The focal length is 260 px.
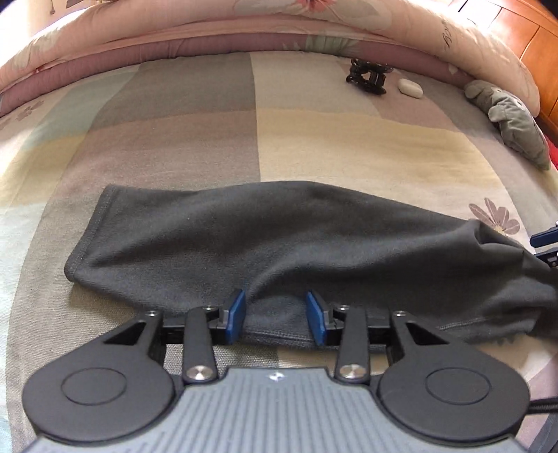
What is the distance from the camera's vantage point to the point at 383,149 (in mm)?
272

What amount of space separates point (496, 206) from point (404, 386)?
322 millimetres

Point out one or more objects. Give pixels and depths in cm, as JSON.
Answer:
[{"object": "dark grey garment", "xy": [261, 244], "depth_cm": 17.4}, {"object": "patchwork bedsheet", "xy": [313, 139], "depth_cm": 26.8}]

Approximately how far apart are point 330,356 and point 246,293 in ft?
0.213

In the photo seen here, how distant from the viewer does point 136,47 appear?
0.383 m

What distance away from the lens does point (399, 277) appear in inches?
6.44

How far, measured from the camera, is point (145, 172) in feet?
0.742

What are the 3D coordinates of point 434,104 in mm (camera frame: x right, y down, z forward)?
(306, -254, 386)

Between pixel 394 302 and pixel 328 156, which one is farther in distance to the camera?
pixel 328 156

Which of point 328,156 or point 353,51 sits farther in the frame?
point 353,51

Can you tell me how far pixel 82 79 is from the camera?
0.395 metres

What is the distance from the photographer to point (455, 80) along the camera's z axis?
47.5 centimetres

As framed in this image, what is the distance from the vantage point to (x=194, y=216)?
174mm

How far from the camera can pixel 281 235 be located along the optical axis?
0.581 ft

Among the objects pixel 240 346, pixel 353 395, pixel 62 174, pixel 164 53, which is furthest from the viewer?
pixel 164 53

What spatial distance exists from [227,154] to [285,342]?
18.3 cm

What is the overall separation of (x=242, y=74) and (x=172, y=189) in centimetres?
27.0

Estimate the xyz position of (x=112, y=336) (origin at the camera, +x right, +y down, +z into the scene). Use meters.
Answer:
(-0.057, 0.035, 0.072)
